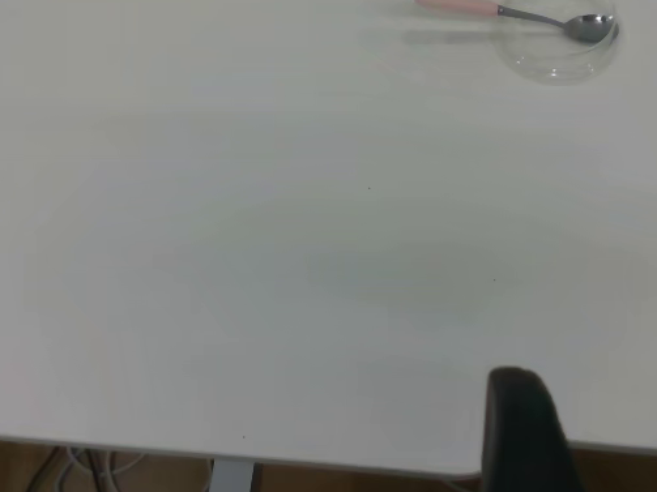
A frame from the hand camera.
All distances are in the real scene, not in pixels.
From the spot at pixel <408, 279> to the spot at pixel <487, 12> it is 0.217 meters.
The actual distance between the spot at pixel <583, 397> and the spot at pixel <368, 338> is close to 0.126 meters.
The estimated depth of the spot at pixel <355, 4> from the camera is 0.582 meters.
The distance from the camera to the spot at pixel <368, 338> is 0.470 meters.
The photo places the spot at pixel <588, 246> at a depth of 0.488 meters.
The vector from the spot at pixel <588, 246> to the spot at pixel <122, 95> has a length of 0.325 meters.
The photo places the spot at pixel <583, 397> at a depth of 0.448 meters.
